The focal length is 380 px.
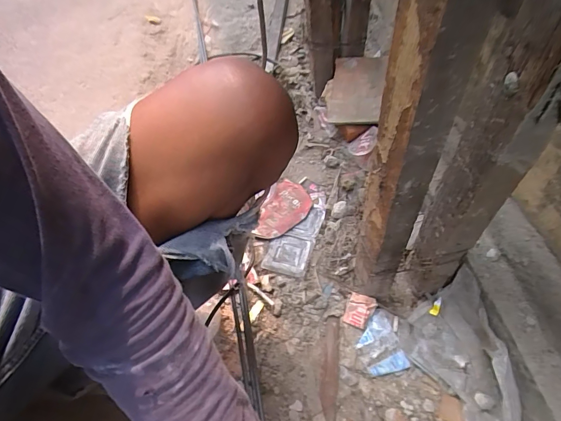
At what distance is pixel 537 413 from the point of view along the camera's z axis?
0.471 meters

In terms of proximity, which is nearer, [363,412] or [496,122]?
[496,122]

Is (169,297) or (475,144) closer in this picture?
(169,297)

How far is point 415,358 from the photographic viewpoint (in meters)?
0.580

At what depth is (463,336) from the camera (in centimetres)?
57.8

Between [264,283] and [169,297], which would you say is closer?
[169,297]

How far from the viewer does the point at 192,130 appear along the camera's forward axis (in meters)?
0.324

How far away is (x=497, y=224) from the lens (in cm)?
57.5

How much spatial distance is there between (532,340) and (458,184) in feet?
0.777

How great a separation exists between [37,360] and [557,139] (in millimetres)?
626

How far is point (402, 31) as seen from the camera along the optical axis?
0.296m

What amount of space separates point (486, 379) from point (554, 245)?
214 millimetres

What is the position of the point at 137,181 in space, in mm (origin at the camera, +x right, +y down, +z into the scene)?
(-125, -26, 331)

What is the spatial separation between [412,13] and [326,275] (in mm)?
469

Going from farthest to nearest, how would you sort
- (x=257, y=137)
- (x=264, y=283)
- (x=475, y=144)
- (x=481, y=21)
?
1. (x=264, y=283)
2. (x=475, y=144)
3. (x=257, y=137)
4. (x=481, y=21)

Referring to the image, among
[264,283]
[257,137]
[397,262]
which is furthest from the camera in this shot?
[264,283]

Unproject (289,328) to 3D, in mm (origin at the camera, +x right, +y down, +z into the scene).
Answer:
(15, 193, 618)

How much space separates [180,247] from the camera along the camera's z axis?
348mm

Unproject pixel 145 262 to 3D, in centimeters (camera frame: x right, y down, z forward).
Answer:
(-9.6, 3.7, 26.7)

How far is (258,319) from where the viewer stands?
624 millimetres

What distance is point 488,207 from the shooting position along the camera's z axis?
442mm

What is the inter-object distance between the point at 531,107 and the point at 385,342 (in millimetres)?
399

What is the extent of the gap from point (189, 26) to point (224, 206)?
1044 mm
